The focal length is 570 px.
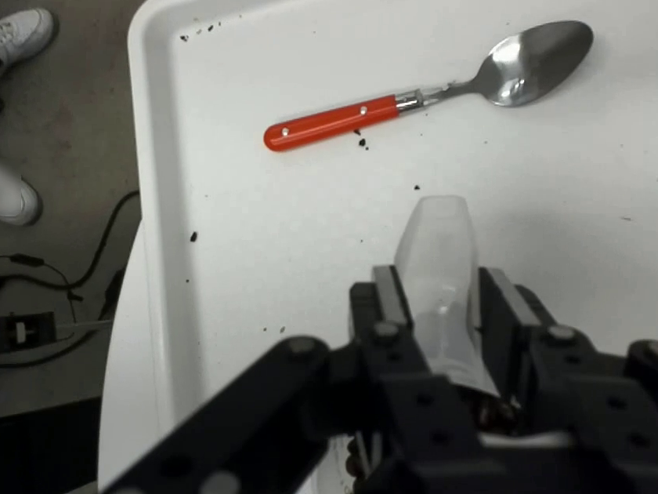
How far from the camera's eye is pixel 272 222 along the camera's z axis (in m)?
0.370

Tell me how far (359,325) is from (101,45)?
149.7 cm

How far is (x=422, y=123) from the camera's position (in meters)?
0.346

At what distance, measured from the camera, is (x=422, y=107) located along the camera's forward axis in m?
0.341

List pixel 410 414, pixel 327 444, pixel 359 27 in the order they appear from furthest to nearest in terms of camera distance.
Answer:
pixel 359 27 → pixel 327 444 → pixel 410 414

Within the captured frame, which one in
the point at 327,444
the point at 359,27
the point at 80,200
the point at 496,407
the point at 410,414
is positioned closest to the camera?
the point at 410,414

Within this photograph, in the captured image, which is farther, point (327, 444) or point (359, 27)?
point (359, 27)

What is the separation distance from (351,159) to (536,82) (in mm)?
114

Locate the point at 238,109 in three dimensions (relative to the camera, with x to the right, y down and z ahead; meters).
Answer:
(-0.060, -0.092, 0.384)

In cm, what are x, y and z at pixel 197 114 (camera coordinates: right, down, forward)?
(-9.0, -9.1, 39.2)

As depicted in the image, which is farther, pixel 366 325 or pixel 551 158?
pixel 551 158

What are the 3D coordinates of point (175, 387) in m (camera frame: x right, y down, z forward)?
(-0.096, 0.088, 0.359)

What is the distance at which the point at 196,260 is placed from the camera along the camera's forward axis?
38.3cm

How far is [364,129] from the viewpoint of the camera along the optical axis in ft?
1.169

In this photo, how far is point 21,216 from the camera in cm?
140.0

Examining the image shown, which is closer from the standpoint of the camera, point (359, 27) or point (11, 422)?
point (359, 27)

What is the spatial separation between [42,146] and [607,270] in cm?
145.9

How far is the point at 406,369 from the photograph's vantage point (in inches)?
4.49

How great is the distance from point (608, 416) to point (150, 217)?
325 mm

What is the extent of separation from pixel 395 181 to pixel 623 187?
124 mm

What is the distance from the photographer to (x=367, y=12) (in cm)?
36.3

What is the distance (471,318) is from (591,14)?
0.241 m

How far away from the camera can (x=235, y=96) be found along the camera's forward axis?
1.264 ft
